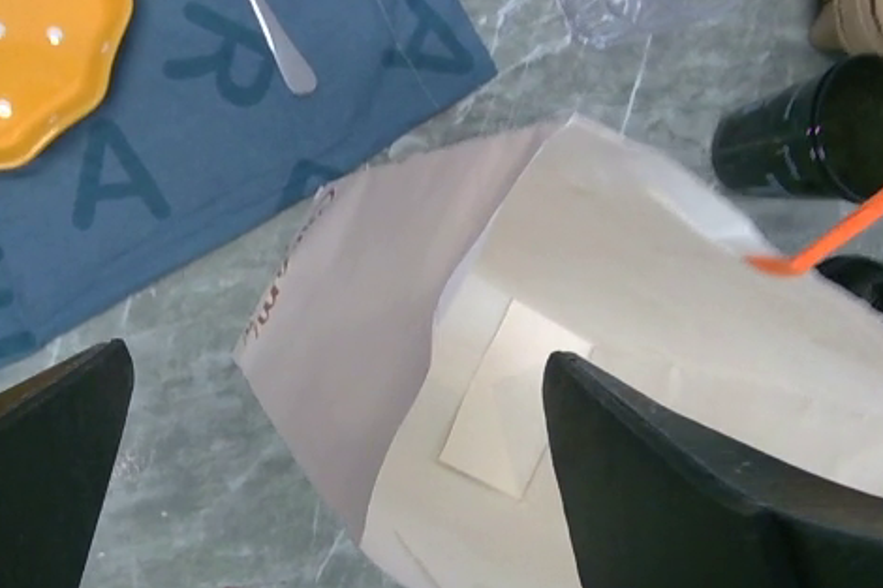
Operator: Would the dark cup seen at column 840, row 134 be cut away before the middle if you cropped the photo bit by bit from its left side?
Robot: No.
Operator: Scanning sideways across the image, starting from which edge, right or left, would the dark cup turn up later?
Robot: Left.
